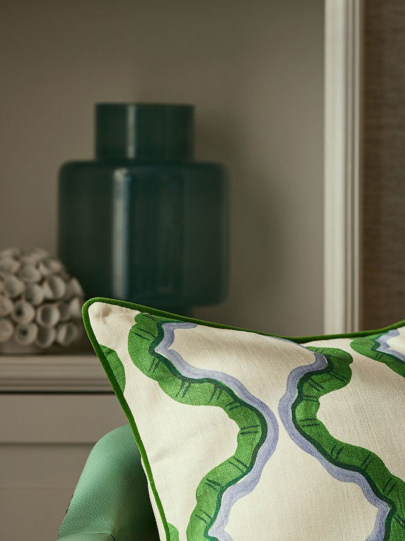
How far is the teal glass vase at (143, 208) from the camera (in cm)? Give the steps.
Edges: (146, 102), (146, 305)
Physical size ~ 27.0 cm
Size in pixels = 305 - 102 = 203 px
Focal length ~ 3270 px
Depth = focal length * physical size / size in pixels = 3270 * 27.0 / 203 = 434.9 cm
